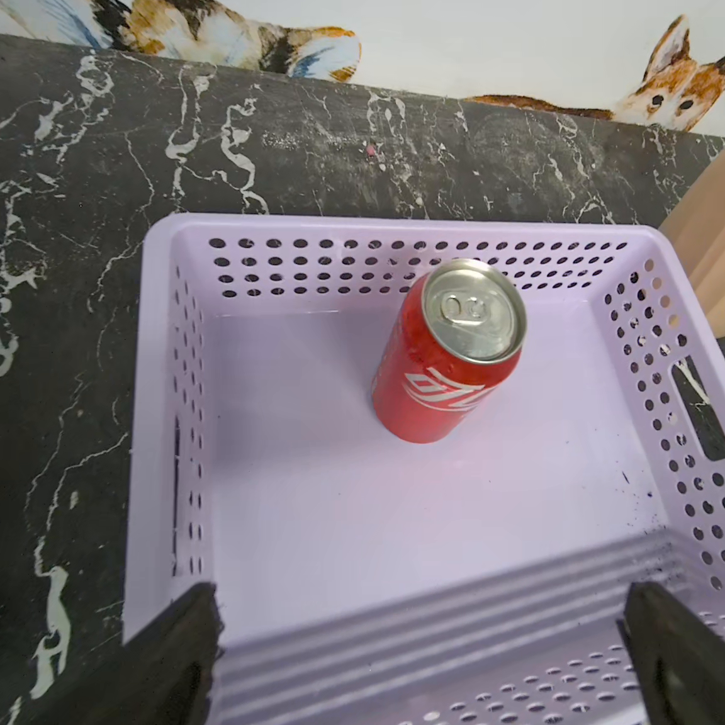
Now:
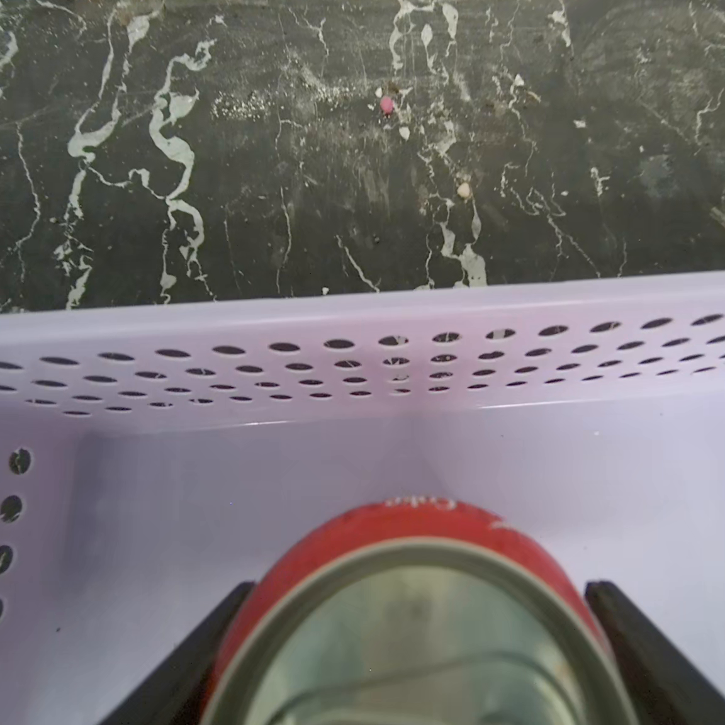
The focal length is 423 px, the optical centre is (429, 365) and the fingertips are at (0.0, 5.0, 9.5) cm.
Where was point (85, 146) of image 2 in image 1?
[178, 153]
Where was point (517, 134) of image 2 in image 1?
[444, 174]
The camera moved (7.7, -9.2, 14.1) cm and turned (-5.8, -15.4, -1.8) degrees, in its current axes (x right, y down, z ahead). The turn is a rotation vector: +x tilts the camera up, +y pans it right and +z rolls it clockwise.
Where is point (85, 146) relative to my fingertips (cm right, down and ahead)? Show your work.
Match in image 1: (178, 153)
Lens distortion: small
Corrected for the turn = (178, 153) rotated by (5.8, 15.4, 1.8) degrees = (311, 118)
Disparity in x = 311 - 85 = 226 px
Pixels from centre = 311 - 429 = -118 px
Depth = (focal length * move right - pixels from centre * move ahead) / disparity = (423 * 7.7 - (-118) * 14.1) / 226 = (3257.1 - (-1663.8)) / 226 = 4920.9 / 226 = 21.8 cm
Right of the camera ≈ -17.7 cm
Down from the camera ≈ -10.6 cm
From the fingertips = (right, down, depth) - fingertips = (-17.7, -10.6, 21.8) - (0.0, 5.0, 9.5) = (-17.7, -15.6, 12.3) cm
Between the fingers? no
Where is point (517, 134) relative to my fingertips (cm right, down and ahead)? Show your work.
Match in image 1: (444, 174)
Lens distortion: small
Corrected for the turn = (444, 174) rotated by (5.8, 15.4, 1.8) degrees = (574, 111)
Disparity in x = 574 - 517 = 57 px
Pixels from centre = 574 - 429 = 145 px
Depth = (focal length * move right - pixels from centre * move ahead) / disparity = (423 * 7.7 - 145 * 14.1) / 57 = (3257.1 - 2044.5) / 57 = 1212.6 / 57 = 21.3 cm
Right of the camera ≈ 4.5 cm
Down from the camera ≈ -10.9 cm
From the fingertips = (right, down, depth) - fingertips = (4.5, -10.9, 21.3) - (0.0, 5.0, 9.5) = (4.5, -15.9, 11.8) cm
Between the fingers? no
